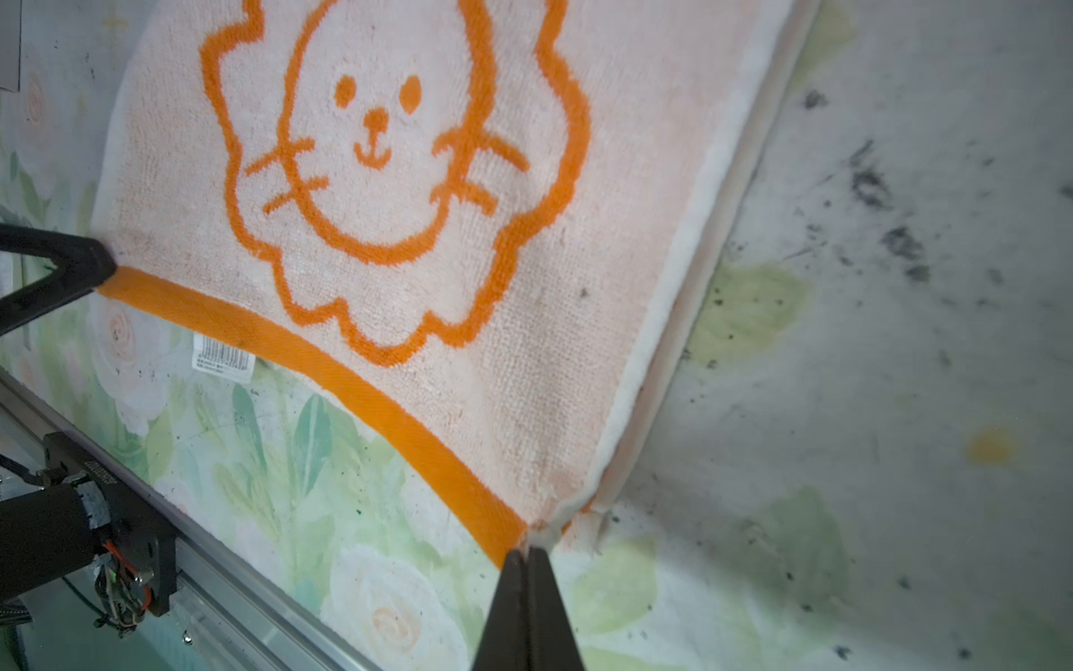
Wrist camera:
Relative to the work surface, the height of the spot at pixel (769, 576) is 0 in.
